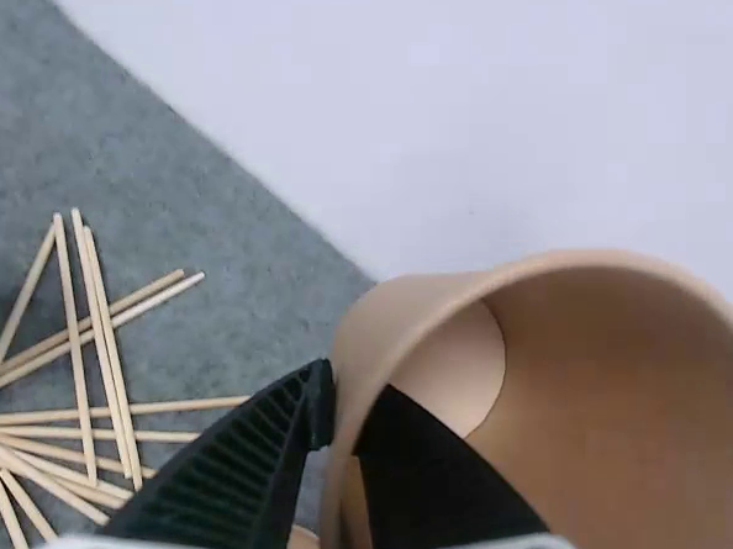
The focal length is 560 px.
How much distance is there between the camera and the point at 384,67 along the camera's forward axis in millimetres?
435

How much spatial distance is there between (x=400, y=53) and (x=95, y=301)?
28.6cm

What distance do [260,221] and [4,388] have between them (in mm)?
250

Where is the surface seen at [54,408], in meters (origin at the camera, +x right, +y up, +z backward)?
(-0.195, -0.084, -0.352)

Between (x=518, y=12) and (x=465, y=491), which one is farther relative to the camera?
(x=518, y=12)

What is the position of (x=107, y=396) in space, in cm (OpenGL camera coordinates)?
(-17.0, -8.0, -36.9)

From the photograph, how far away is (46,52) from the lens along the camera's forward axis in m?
0.483

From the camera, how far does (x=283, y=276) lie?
0.508 m

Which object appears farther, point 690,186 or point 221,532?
point 690,186

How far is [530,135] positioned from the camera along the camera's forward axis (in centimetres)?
42.6

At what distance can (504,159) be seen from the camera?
0.445 meters

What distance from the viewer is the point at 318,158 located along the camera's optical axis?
50.9 cm

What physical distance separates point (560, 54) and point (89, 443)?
0.398 m

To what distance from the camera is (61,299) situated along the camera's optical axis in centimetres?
38.7

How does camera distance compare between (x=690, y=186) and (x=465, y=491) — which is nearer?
(x=465, y=491)

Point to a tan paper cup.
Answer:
(592, 380)

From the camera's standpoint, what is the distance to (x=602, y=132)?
405 mm

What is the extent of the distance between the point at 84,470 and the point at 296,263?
0.249m
